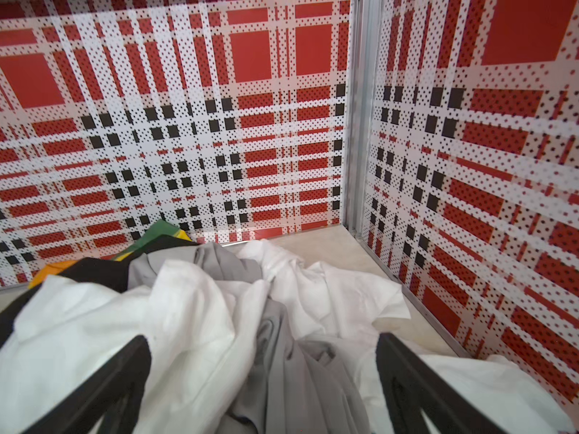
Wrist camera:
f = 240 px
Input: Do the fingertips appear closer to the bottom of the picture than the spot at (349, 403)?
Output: no
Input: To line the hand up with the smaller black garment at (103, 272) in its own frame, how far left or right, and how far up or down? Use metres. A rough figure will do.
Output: 0.21 m left; 0.12 m down
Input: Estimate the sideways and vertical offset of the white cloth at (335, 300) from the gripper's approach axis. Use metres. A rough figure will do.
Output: 0.09 m right; 0.14 m down
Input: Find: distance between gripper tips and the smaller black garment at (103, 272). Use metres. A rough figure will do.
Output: 0.31 m
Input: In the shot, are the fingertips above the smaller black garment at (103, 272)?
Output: no
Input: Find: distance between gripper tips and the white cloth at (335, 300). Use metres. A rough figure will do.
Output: 0.23 m
